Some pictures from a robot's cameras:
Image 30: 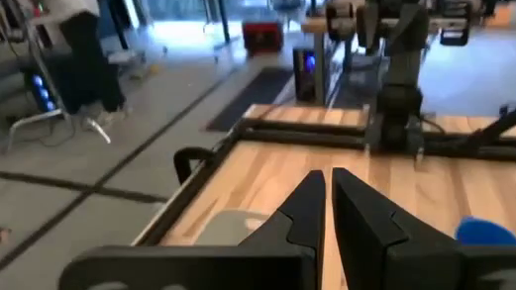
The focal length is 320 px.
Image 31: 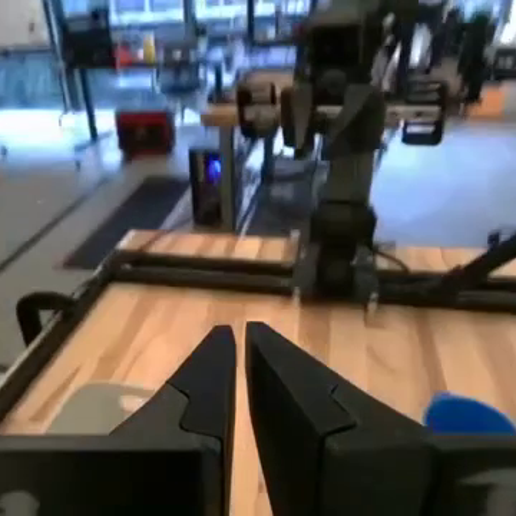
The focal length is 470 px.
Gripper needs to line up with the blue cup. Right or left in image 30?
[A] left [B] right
B
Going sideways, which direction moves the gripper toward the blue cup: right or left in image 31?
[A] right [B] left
A
